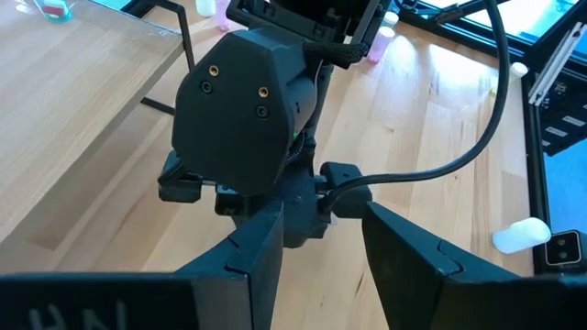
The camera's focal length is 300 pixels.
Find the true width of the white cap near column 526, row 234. 3.6 cm
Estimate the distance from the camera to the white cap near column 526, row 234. 37.1 cm
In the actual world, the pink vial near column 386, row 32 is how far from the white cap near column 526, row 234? 37.9 cm
